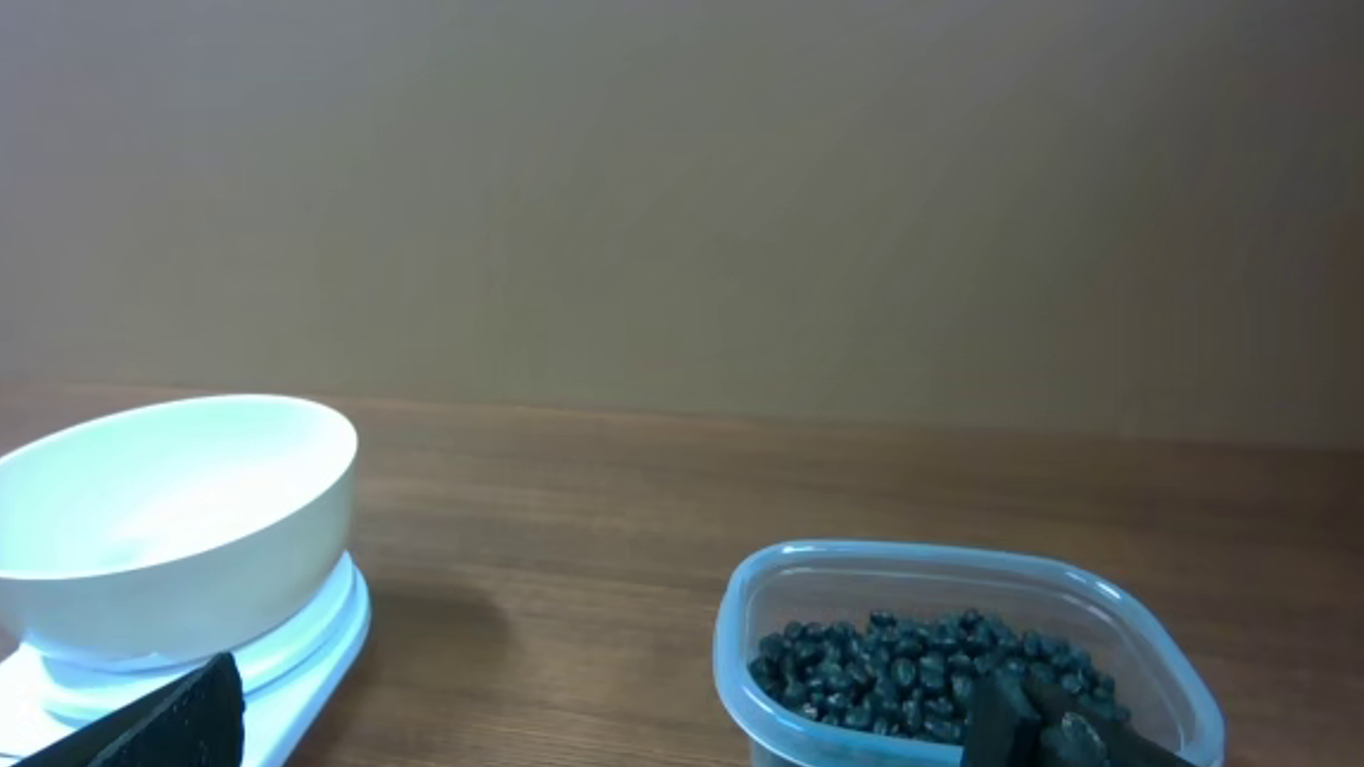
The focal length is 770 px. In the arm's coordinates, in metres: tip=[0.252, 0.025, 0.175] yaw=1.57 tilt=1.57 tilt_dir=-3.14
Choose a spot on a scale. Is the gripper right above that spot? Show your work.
Scale: pixel (36, 696)
Going straight down, the gripper lands: below the image
Error right in the image ≈ -0.250 m
Error up in the image ≈ 0.171 m
Image right, in the arm's axes = (cos(yaw), sin(yaw)) = (cos(1.57), sin(1.57)) = (0.001, 1.000)
Image up, in the arm's axes = (-sin(yaw), cos(yaw)) = (-1.000, 0.001)
Move = error right × image right + error up × image up = -0.250 × (0.001, 1.000) + 0.171 × (-1.000, 0.001) = (-0.171, -0.250) m
Goal = tip + move = (0.252, 0.025) + (-0.171, -0.250) = (0.081, -0.225) m
Length of the move = √((-0.171)² + (-0.250)²) = 0.303 m
Lined up (within 0.02 m)? 0.303 ≥ 0.02, so no
